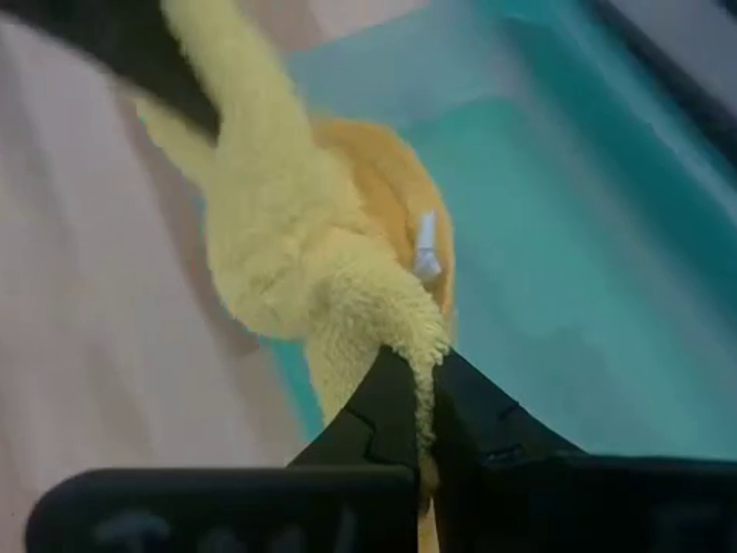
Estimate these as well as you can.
Which has the lower depth value, the spot at pixel (688, 195) or the spot at pixel (527, 361)?
Answer: spot at pixel (527, 361)
i need the depth for the spot at pixel (424, 349)
Use cm. Roughly is fine.
Answer: 10
I need to know which is nearer the camera, the spot at pixel (223, 39) or the spot at pixel (605, 94).
Answer: spot at pixel (223, 39)
Quick one: the spot at pixel (545, 220) or the spot at pixel (238, 33), which is farther out from the camera?
Answer: spot at pixel (545, 220)
Measure the straight-line distance from the spot at pixel (238, 33) to the spot at pixel (688, 195). Use cm. Roughly is fine.
Answer: 25
Can you measure the spot at pixel (545, 220) to the spot at pixel (527, 361)? Use cm. Roughly is fine.
Answer: 8
